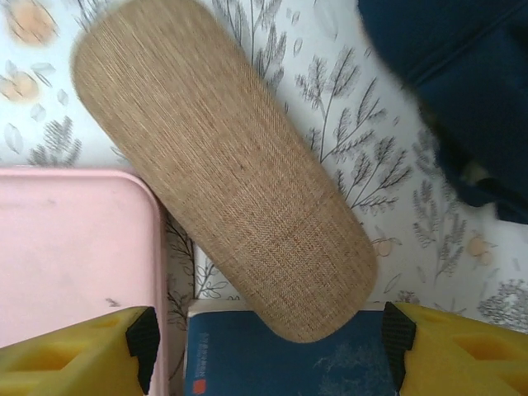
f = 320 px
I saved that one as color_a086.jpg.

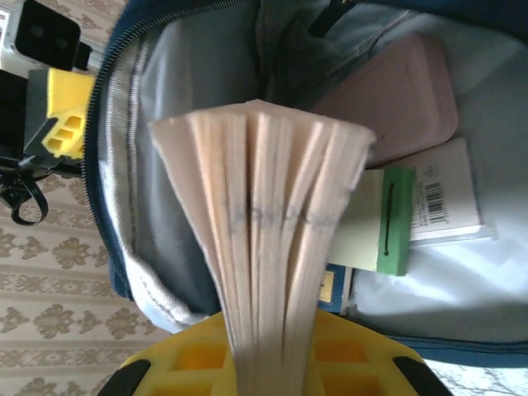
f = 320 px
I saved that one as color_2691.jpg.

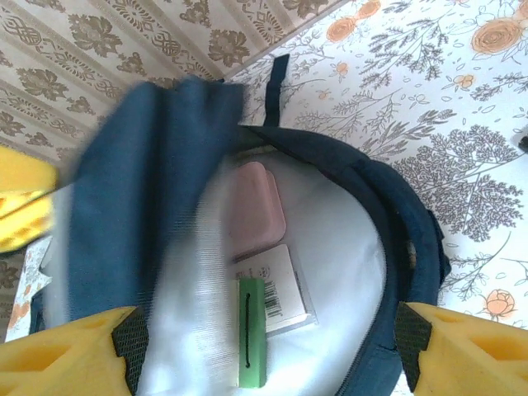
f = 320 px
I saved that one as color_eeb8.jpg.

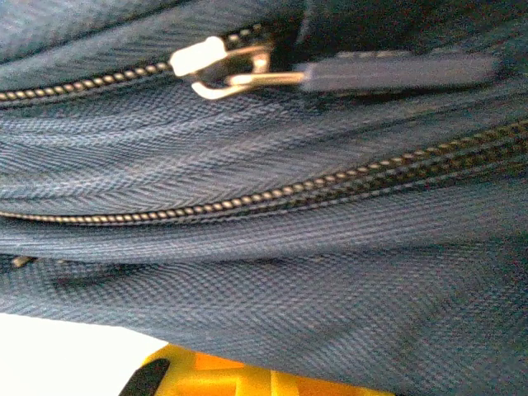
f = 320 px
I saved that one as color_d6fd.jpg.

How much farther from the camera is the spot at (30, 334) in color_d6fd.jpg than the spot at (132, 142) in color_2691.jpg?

2 centimeters

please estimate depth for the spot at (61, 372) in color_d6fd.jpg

14 centimeters

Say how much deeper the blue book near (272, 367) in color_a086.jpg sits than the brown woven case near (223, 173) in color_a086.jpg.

4 centimeters

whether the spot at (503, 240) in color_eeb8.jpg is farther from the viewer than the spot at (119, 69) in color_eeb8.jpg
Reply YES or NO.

NO

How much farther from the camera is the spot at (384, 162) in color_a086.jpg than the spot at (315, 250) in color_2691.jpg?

11 centimeters

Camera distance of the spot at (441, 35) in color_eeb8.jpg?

34 centimeters

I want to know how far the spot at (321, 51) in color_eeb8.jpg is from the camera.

43 centimeters

